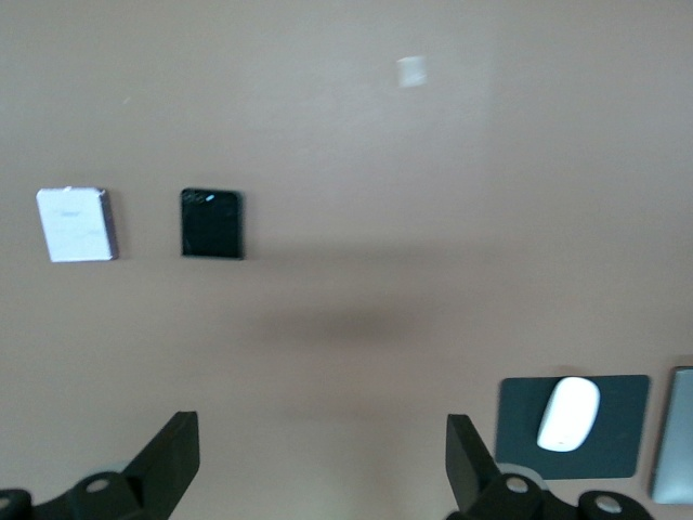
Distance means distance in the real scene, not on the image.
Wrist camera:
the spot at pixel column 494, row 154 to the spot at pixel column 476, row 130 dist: 3.5 cm
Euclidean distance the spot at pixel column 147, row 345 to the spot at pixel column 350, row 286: 27.5 cm
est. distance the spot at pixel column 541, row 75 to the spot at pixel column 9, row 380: 76.8 cm
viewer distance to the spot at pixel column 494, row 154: 49.0 cm
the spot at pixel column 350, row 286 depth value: 52.7 cm
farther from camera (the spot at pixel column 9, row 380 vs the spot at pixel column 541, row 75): The spot at pixel column 9, row 380
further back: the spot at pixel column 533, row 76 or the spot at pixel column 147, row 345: The spot at pixel column 147, row 345
